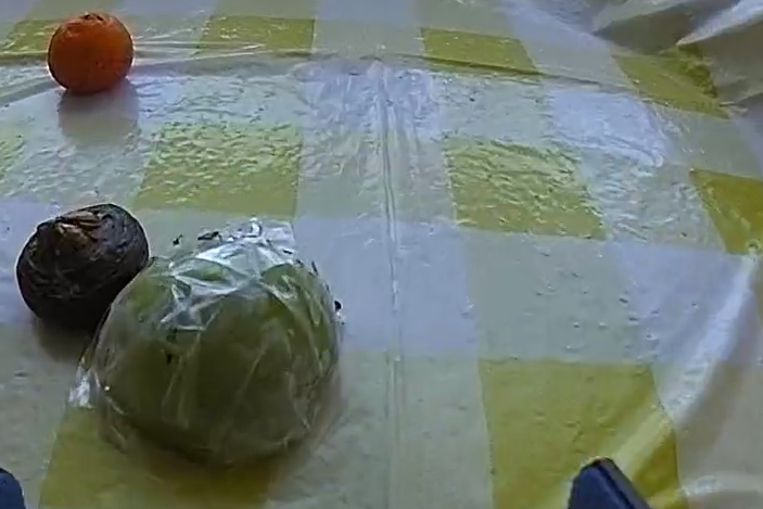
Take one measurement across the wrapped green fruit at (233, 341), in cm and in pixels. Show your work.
True size ≈ 5.9 cm
Edges: (111, 305), (337, 372)
Size in the image = sqrt((337 - 111)^2 + (372 - 305)^2) = 236 px
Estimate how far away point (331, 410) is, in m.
0.173
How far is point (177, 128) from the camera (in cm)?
26.2
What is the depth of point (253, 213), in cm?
22.7
